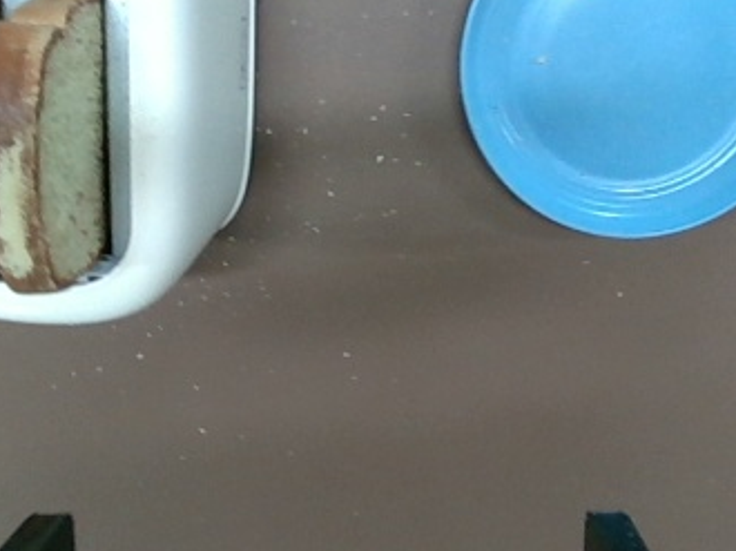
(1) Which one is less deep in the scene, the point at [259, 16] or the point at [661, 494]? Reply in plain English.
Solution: Should be the point at [259, 16].
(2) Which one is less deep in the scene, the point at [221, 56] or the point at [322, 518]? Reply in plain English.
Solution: Should be the point at [221, 56].
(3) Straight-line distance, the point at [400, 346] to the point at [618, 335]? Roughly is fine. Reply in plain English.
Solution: I'd say 14 cm.
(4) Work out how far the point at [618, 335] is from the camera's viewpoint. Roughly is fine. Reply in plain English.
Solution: Maybe 54 cm.
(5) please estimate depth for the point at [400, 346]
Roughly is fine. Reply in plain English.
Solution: Maybe 55 cm.
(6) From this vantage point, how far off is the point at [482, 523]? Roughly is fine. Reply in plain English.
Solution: It's 59 cm away.
